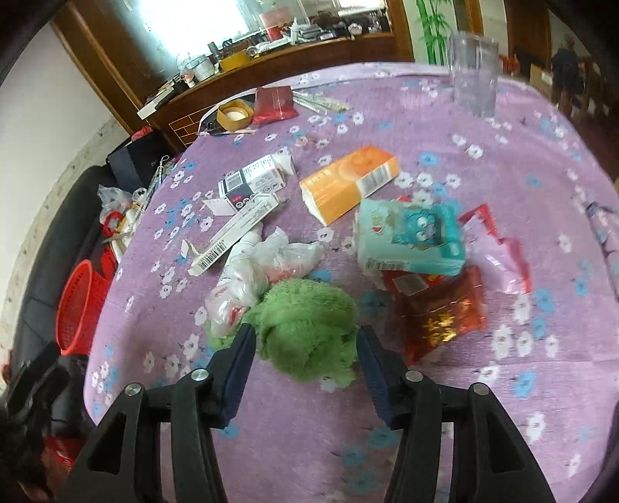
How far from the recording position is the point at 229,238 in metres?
0.230

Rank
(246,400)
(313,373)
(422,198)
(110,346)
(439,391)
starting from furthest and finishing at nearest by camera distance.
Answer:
1. (110,346)
2. (422,198)
3. (246,400)
4. (313,373)
5. (439,391)

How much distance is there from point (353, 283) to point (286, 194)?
0.144 metres

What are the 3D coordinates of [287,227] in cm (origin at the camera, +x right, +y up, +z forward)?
(-1.9, 4.2, 25.0)

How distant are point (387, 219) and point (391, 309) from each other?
0.232ft

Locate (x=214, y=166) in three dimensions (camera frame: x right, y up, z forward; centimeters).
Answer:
(-16.1, 17.9, 37.3)

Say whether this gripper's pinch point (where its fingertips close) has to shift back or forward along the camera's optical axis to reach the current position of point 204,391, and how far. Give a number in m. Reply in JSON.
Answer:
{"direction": "back", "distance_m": 0.059}

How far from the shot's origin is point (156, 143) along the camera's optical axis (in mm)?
974

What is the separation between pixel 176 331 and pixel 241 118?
0.412m

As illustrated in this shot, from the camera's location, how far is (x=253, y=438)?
157 mm

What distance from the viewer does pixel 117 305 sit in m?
0.290

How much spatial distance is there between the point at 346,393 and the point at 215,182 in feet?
1.126

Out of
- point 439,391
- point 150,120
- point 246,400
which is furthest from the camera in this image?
point 150,120

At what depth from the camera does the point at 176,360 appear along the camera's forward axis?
214 millimetres

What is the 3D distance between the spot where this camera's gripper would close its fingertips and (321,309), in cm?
1.6

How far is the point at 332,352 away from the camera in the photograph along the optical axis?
12.6 centimetres

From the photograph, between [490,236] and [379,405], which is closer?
[379,405]

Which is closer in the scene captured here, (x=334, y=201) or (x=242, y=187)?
(x=334, y=201)

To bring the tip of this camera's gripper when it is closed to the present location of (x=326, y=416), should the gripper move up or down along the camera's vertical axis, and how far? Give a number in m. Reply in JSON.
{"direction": "down", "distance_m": 0.075}

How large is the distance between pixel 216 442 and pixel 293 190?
0.285 meters

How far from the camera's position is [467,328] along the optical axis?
0.132m

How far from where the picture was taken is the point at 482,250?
0.448 ft

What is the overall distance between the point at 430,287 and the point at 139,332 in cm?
33.2

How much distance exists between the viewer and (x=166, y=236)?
324 millimetres

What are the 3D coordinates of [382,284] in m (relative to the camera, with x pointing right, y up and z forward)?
(0.061, -0.013, 0.184)

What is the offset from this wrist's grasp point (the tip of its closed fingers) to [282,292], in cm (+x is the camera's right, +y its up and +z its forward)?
(-1.6, 2.1, 2.3)

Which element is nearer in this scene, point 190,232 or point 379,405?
point 379,405
